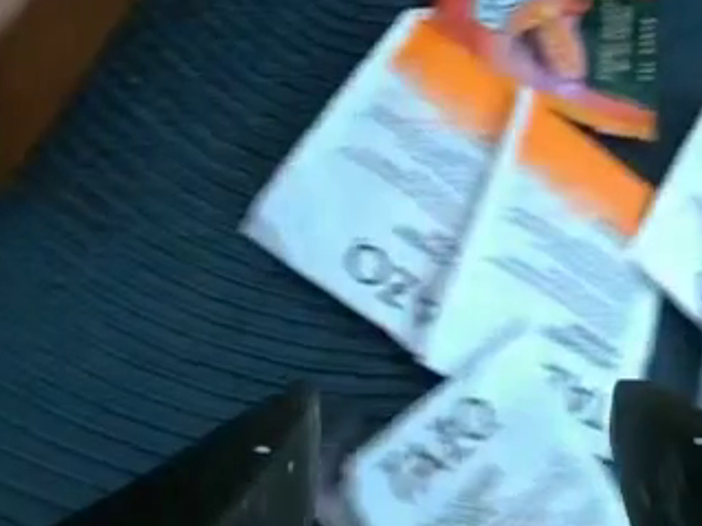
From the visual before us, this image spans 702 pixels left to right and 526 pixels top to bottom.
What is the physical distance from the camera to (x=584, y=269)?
0.184 metres

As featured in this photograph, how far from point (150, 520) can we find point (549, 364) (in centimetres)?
12.9

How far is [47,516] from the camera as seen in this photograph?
0.129 m

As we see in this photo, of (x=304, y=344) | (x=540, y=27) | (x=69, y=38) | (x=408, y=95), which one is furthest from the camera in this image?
(x=540, y=27)

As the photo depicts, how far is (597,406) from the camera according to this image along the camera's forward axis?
0.097 meters

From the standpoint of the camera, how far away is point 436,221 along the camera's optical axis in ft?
0.560

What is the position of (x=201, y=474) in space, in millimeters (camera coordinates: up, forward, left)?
(-21, 72, 15)

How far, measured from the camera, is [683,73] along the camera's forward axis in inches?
9.03

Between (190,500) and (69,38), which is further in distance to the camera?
(69,38)

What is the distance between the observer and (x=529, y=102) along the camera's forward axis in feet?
0.632

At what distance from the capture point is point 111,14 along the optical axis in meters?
0.154

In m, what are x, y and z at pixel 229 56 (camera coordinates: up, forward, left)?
(0.048, 0.170, 0.028)

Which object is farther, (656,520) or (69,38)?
(69,38)

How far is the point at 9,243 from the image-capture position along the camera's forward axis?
13.9 centimetres

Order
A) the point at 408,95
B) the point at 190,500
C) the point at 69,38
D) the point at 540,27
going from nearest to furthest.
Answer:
the point at 190,500 < the point at 69,38 < the point at 408,95 < the point at 540,27

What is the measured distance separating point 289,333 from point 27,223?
5.7cm

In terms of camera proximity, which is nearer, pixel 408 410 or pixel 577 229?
pixel 408 410

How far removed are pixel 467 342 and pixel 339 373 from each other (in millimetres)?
31

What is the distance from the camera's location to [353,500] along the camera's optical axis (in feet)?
0.482

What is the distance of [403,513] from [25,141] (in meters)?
0.107

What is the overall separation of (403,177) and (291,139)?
0.092ft

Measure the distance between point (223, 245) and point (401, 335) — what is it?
0.044 meters

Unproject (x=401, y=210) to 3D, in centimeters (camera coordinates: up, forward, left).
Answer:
(1.2, 16.8, -1.2)
